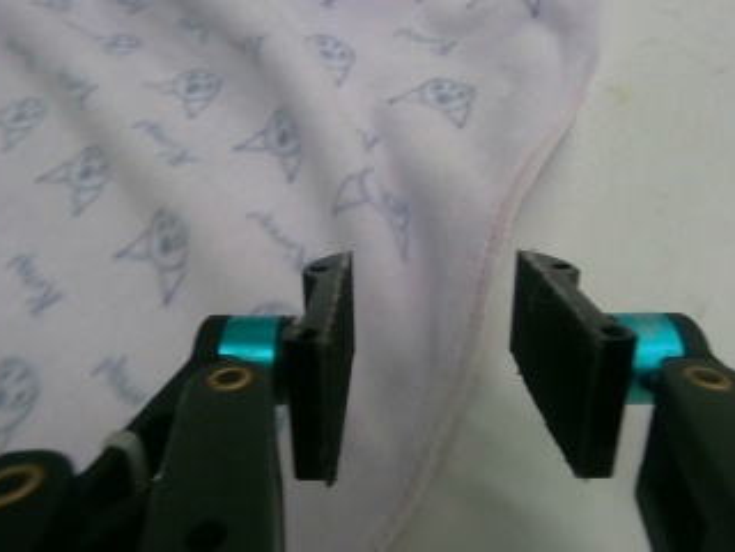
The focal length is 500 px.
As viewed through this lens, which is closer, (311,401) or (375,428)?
(311,401)

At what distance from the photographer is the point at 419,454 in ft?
0.309

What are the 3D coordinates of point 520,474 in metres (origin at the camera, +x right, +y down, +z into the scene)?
(0.034, 0.044, 0.110)

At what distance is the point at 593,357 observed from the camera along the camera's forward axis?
0.229 ft

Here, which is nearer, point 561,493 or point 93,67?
point 561,493

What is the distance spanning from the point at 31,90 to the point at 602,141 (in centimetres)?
22.5

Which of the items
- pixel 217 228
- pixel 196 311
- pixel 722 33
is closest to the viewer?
pixel 196 311

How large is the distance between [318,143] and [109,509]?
0.131m

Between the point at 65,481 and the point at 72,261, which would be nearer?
the point at 65,481

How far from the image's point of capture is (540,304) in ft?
0.287

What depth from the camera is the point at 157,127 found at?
18.6cm

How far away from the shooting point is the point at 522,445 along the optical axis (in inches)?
4.47

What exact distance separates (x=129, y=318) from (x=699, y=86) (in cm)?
19.7

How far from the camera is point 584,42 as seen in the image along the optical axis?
179mm

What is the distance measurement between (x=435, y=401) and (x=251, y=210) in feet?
0.291

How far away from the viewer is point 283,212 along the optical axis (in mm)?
155

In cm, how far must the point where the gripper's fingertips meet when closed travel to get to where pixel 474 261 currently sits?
2.0

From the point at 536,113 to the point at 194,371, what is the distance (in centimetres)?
13.6

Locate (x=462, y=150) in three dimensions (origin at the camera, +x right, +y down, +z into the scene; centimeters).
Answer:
(3.0, -3.9, 15.4)

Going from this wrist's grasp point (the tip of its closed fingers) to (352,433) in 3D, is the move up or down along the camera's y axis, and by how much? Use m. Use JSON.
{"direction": "down", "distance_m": 0.025}

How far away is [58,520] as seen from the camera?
0.052 meters

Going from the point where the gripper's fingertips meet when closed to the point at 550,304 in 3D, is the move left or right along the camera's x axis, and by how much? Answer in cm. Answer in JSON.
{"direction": "right", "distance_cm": 1.9}

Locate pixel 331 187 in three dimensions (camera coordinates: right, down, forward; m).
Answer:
(-0.011, -0.027, 0.156)

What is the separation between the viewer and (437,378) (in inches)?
4.19

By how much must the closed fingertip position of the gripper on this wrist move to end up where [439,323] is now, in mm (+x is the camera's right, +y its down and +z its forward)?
(5, 5, 5)

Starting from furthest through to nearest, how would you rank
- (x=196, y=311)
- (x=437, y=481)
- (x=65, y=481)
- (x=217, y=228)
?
(x=217, y=228)
(x=196, y=311)
(x=437, y=481)
(x=65, y=481)
